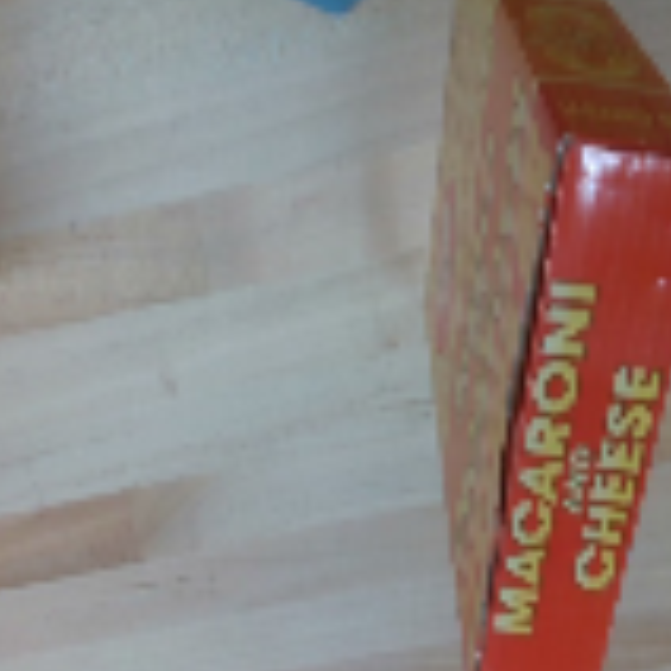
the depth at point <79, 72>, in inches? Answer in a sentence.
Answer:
Point <79, 72> has a depth from the camera of 12.5 inches.
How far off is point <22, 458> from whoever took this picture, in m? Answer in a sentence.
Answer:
The camera sees point <22, 458> at a depth of 0.384 metres.
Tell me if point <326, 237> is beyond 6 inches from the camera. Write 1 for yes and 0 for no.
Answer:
1
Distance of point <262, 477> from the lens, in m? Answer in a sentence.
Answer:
The z-distance from the camera to point <262, 477> is 0.390 metres.
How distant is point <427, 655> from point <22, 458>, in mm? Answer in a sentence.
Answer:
A string stretched from point <22, 458> to point <427, 655> would measure 227 millimetres.
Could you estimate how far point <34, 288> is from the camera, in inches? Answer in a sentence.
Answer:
The z-distance from the camera to point <34, 288> is 13.8 inches.
